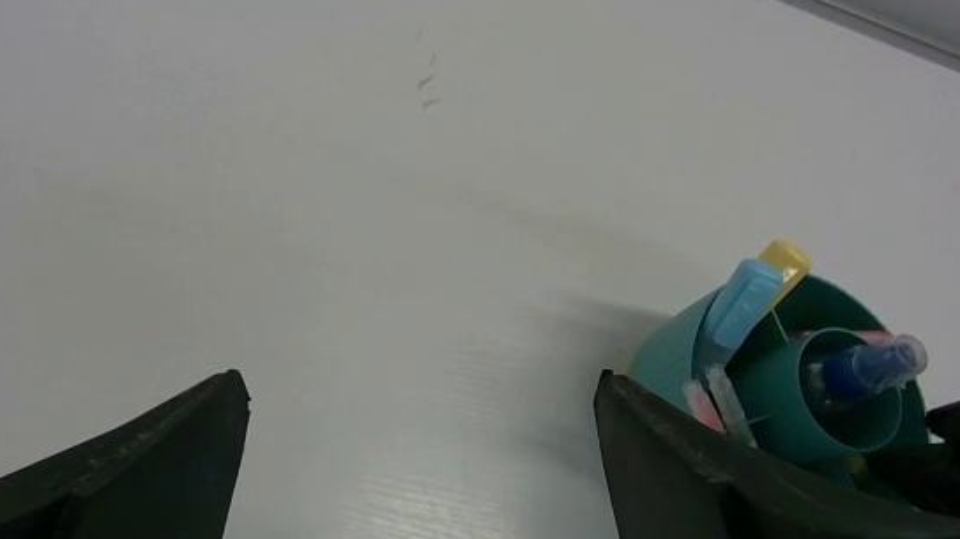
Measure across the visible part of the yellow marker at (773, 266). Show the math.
Physical size ≈ 2.4 cm
Opposite edges: (760, 254), (794, 287)
Apparent size = √((794 − 760)² + (287 − 254)²) = 47 px
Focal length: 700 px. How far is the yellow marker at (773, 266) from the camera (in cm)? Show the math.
Depth = focal length × physical size ÷ apparent size = 700 × 2.4 ÷ 47 = 35.7 cm
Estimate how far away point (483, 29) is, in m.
0.507
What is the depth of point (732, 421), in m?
0.327
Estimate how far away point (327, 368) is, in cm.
38.9
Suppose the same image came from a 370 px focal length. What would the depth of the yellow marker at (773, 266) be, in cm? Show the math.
Depth = focal length × physical size ÷ apparent size = 370 × 2.4 ÷ 47 = 18.9 cm
